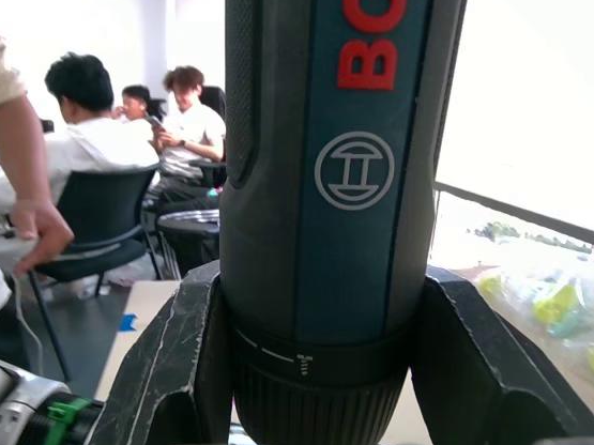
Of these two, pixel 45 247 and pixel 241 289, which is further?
pixel 45 247

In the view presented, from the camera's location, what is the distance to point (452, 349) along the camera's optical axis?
69 mm

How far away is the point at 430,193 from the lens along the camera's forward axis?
0.067m

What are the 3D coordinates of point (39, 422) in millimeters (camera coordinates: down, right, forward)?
(114, -148, 235)

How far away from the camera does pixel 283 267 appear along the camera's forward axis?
2.61 inches

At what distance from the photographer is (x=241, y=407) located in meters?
0.089

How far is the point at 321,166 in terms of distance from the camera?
0.061 m

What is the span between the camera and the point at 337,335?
0.070 m

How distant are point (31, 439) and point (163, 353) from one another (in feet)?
0.767

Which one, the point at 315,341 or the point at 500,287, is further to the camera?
the point at 500,287

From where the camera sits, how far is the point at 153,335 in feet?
0.215

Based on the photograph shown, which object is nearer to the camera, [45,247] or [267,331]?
[267,331]

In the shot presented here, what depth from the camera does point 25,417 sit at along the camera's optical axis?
23.4 cm

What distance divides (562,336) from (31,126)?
82.0cm

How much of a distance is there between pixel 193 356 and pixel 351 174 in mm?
35

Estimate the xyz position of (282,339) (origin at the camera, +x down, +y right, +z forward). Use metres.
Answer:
(0.020, -0.002, 0.071)

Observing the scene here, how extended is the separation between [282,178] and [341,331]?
0.028 meters

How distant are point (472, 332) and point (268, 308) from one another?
3.2cm

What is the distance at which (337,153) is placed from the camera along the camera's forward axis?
60 mm

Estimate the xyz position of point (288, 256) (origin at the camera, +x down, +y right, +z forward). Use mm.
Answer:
(5, -1, 65)
